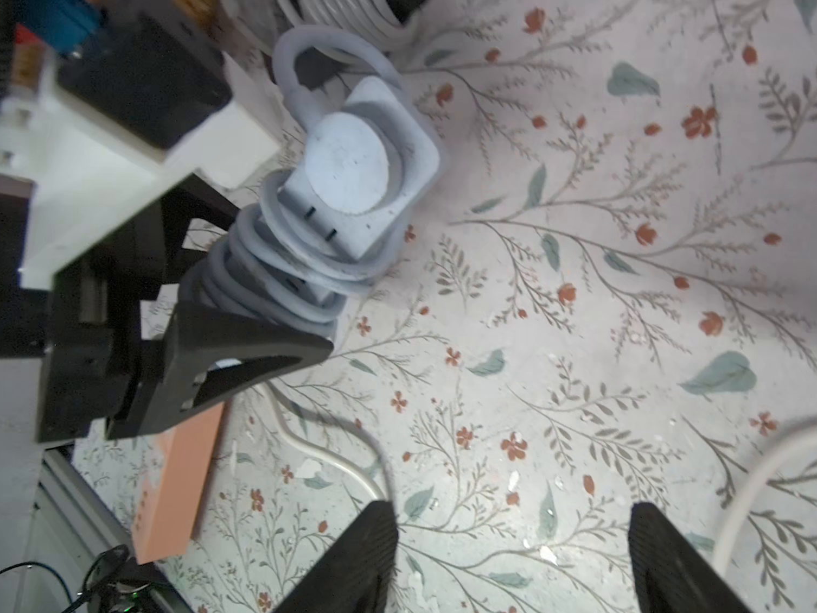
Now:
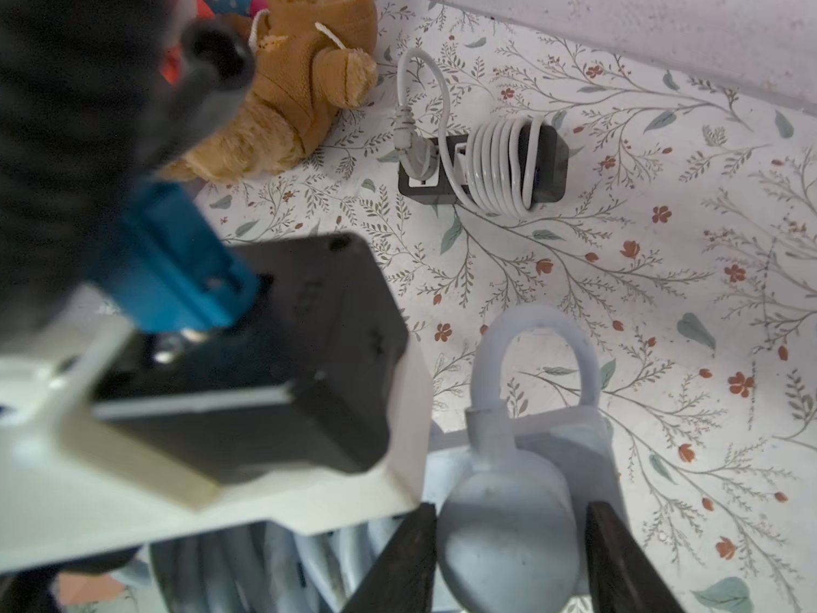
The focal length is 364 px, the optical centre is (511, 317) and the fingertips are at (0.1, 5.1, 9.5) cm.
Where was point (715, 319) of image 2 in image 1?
[653, 54]
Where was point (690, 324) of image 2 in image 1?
[622, 77]
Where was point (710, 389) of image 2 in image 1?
[661, 146]
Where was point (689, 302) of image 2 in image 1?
[616, 50]
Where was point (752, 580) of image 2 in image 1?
[750, 348]
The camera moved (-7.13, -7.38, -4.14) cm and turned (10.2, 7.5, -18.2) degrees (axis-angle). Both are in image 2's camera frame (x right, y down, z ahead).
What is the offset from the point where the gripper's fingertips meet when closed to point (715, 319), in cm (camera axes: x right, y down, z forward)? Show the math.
Match in image 1: (653, 54)
Lens distortion: small, but non-square pixels can throw off triangulation
Depth ≈ 27.9 cm
Right of the camera = (x - centre x) × depth / focal length = (715 - 511) × 27.9 / 364 = 15.6 cm
Down from the camera = (y - centre y) × depth / focal length = (319 - 317) × 27.9 / 364 = 0.2 cm
Offset = (right, down, depth) - fingertips = (15.6, 0.2, 27.9) - (0.1, 5.1, 9.5) = (15.5, -4.9, 18.4) cm
If I closed now, would that point be between the fingertips? no
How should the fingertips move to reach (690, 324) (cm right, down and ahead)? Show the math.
Match in image 1: (622, 77)
Lens distortion: small, but non-square pixels can throw off triangulation
Depth ≈ 28.2 cm
Right of the camera = (x - centre x) × depth / focal length = (690 - 511) × 28.2 / 364 = 13.9 cm
Down from the camera = (y - centre y) × depth / focal length = (324 - 317) × 28.2 / 364 = 0.5 cm
Offset = (right, down, depth) - fingertips = (13.9, 0.5, 28.2) - (0.1, 5.1, 9.5) = (13.8, -4.6, 18.7) cm
If I closed now, would that point be between the fingertips? no
